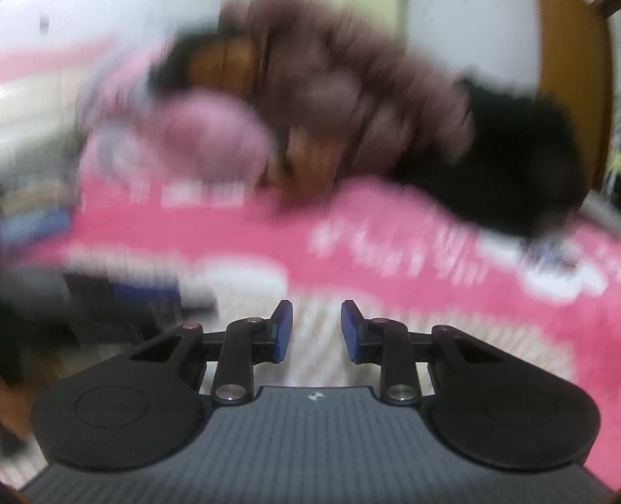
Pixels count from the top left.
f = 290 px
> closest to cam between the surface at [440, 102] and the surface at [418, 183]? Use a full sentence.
In this photo, of the surface at [440, 102] and the surface at [418, 183], the one closer to the camera is the surface at [440, 102].
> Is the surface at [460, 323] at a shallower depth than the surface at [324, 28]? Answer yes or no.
Yes.
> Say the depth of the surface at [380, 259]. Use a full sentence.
Along the camera's viewing axis, the surface at [380, 259] is 29.0 cm out.
